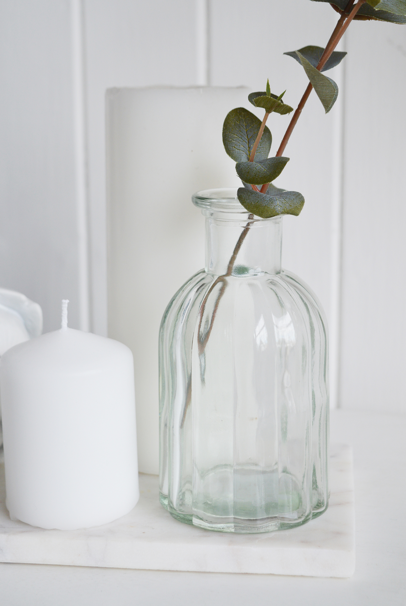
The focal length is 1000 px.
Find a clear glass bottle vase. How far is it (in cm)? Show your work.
Location: (244, 383)
Opposite edges: (232, 189), (246, 531)
Size in the image = √((246 - 232)² + (531 - 189)²) = 342 px
Physical size ≈ 14.9 cm
Depth = focal length · physical size / size in the image = 1000 · 14.9 / 342 = 43.6 cm
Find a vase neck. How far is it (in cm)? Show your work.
Location: (250, 248)
Opposite edges: (206, 237), (281, 250)
Size in the image = √((281 - 206)² + (250 - 237)²) = 76 px
Physical size ≈ 3.3 cm
Depth = focal length · physical size / size in the image = 1000 · 3.3 / 76 = 43.4 cm
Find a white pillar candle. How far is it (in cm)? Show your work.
Location: (157, 217)
Opposite edges: (139, 468), (176, 90)
Size in the image = √((176 - 139)² + (468 - 90)²) = 380 px
Physical size ≈ 17.6 cm
Depth = focal length · physical size / size in the image = 1000 · 17.6 / 380 = 46.3 cm
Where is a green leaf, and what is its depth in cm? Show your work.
Location: (271, 202)
Opposite edges: (238, 199), (303, 204)
Size in the image = √((303 - 238)² + (204 - 199)²) = 65 px
Physical size ≈ 2.6 cm
Depth = focal length · physical size / size in the image = 1000 · 2.6 / 65 = 40.0 cm
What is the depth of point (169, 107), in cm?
45.0
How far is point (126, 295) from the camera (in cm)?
47.4
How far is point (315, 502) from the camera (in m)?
0.446
